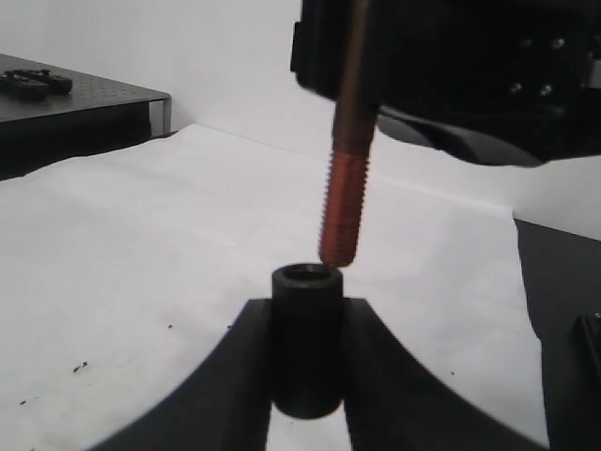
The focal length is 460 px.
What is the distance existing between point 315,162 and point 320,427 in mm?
560

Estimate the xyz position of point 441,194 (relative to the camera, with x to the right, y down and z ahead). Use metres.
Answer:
(0.222, -0.017, 0.734)

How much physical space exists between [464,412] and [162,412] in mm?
45

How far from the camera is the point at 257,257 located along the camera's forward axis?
469 millimetres

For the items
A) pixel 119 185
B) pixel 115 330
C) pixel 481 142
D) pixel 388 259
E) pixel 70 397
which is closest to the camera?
pixel 481 142

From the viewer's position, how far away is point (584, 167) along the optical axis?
666 millimetres

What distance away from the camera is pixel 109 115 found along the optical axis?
2.469 ft

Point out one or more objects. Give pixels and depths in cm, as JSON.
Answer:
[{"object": "black sleeve", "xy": [307, 339], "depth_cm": 10.4}]

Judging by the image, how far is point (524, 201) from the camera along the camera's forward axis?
710 millimetres

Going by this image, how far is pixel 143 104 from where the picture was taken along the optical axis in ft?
2.700

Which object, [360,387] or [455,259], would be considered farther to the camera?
[455,259]

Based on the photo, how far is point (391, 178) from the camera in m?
0.771

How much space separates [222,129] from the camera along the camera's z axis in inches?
34.48

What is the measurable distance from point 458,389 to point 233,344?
11.58 inches

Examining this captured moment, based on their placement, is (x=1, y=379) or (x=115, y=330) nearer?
(x=1, y=379)

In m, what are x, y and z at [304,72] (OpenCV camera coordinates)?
(0.001, -0.028, 0.097)

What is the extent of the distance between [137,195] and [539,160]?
51.5 cm

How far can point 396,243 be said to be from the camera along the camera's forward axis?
544 mm
